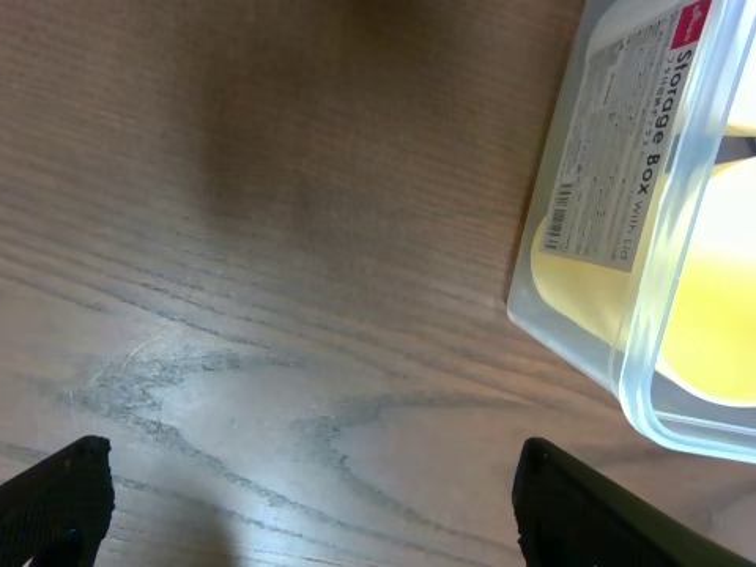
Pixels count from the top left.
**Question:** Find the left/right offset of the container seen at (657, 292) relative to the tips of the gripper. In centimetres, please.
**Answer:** right: 9.3 cm

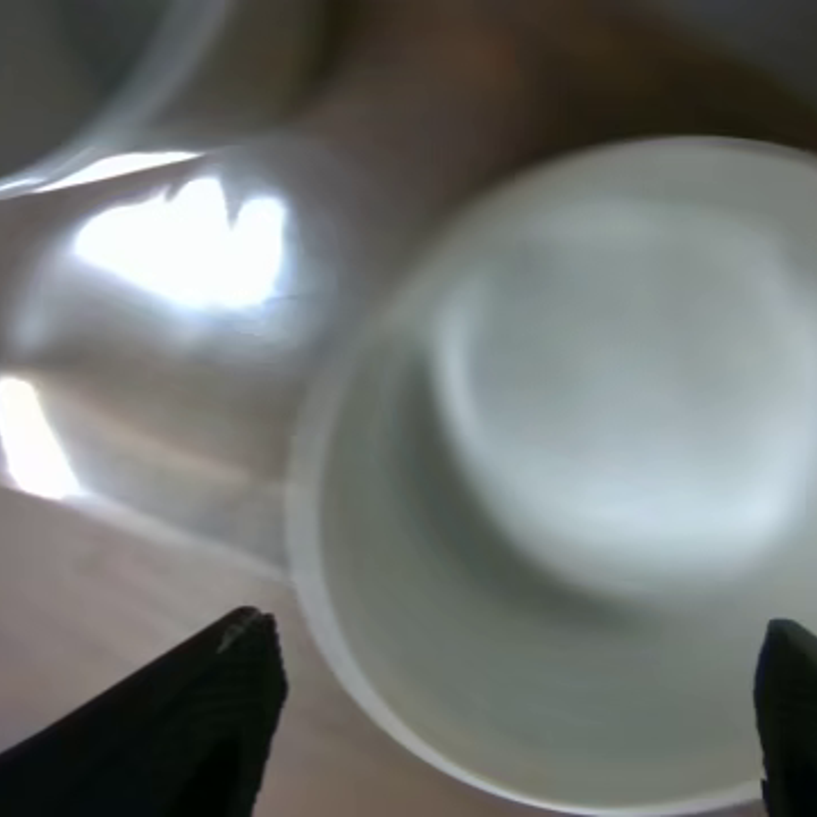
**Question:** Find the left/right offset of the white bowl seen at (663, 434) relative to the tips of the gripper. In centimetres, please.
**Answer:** right: 3.9 cm

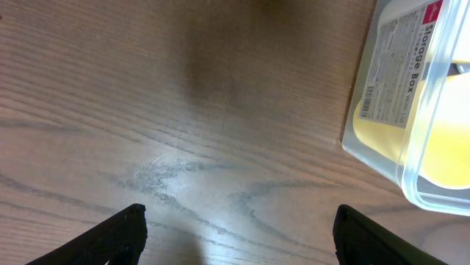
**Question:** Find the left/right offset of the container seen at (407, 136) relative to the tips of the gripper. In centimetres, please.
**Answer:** right: 9.4 cm

